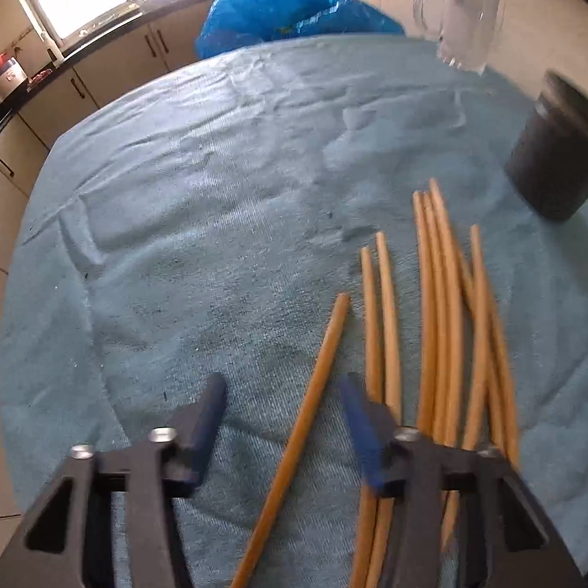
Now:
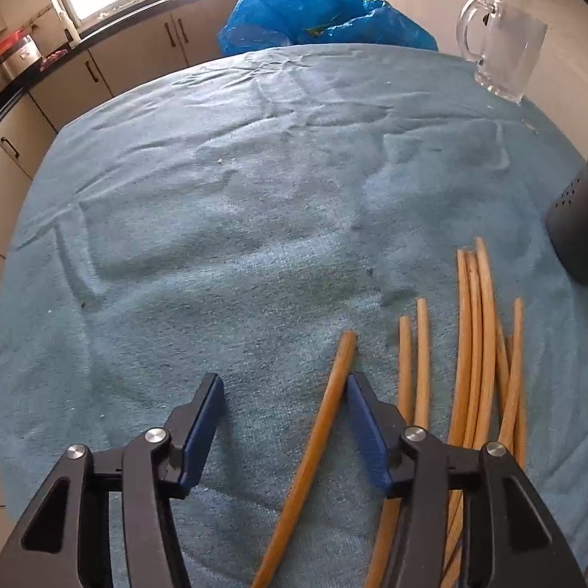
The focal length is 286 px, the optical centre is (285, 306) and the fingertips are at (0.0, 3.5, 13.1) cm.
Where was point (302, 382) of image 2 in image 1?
[275, 310]
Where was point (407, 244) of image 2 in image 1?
[365, 191]
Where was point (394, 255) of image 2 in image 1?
[353, 201]
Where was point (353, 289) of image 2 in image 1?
[316, 230]
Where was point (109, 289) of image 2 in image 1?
[108, 258]
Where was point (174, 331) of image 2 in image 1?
[164, 282]
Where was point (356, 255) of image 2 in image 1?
[318, 204]
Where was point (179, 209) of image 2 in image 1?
[166, 188]
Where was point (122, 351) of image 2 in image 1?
[119, 306]
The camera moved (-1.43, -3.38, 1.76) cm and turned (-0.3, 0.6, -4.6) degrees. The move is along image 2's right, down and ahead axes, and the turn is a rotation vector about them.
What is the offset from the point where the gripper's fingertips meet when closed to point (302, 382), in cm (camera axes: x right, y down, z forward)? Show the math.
In image 1: (275, 310)
Lens distortion: small
Without the rotation = (275, 310) rotated by (0.3, -0.6, 4.6) degrees = (272, 308)
Parallax in y = 308 - 382 = -74 px
Pixels from centre = 308 - 306 = 2 px
Depth = (focal length * move down - pixels from centre * move ahead) / parallax = (286 * (-3.38) - 2 * 1.76) / (-74) = (-966.68 - 3.52) / (-74) = -970.2 / (-74) = 13.1 cm
Right of the camera = (x - centre x) * depth / focal length = (302 - 285) * 13.1 / 286 = 0.8 cm
Down from the camera = (y - centre y) * depth / focal length = (382 - 306) * 13.1 / 286 = 3.5 cm
Offset = (right, down, depth) - fingertips = (0.8, 3.5, 13.1) - (0.0, 3.5, 13.1) = (0.8, 0.0, 0.0) cm
Would closing now pinch that exact spot? yes
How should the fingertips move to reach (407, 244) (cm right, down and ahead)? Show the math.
In image 1: (365, 191)
Lens distortion: too large to triangulate
Estimated depth ≈ 14.7 cm
Right of the camera ≈ 6.8 cm
Down from the camera ≈ -3.5 cm
Offset = (right, down, depth) - fingertips = (6.8, -3.5, 14.7) - (0.0, 3.5, 13.1) = (6.8, -7.0, 1.6) cm
Would closing now pinch that exact spot? no
